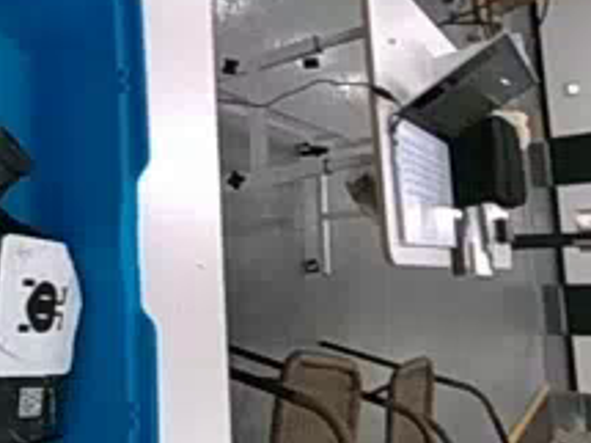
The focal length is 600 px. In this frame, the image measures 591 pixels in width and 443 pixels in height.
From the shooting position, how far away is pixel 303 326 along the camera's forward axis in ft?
7.67

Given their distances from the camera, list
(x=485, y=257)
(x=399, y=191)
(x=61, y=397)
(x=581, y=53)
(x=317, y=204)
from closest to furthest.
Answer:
(x=61, y=397), (x=399, y=191), (x=485, y=257), (x=317, y=204), (x=581, y=53)

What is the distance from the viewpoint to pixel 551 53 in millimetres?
7771

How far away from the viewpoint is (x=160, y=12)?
1.529 ft

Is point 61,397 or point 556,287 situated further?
point 556,287

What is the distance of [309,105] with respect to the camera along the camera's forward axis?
101.62 inches

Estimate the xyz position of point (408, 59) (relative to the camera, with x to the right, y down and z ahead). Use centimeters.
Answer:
(23.1, -34.4, 130.5)

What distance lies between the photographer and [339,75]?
9.541 ft

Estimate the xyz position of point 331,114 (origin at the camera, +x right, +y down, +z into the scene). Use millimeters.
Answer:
(150, -490, 2771)

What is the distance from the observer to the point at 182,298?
46.2cm

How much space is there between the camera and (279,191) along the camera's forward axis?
88.37 inches

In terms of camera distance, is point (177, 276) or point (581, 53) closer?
point (177, 276)

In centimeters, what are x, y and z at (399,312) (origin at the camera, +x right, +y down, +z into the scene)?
(53.5, 48.2, 334.1)

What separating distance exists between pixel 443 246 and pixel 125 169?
1124mm

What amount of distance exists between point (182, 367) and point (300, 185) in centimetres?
197.9

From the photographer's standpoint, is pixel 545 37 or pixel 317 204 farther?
pixel 545 37

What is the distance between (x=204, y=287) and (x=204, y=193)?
0.08 meters

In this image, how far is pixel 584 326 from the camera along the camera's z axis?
303.55 inches

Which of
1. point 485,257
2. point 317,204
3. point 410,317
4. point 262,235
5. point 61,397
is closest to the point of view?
point 61,397

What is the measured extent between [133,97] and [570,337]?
826.3cm

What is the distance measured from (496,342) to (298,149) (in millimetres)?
3706

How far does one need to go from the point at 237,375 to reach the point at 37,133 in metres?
0.98

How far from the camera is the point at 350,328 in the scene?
2729 millimetres
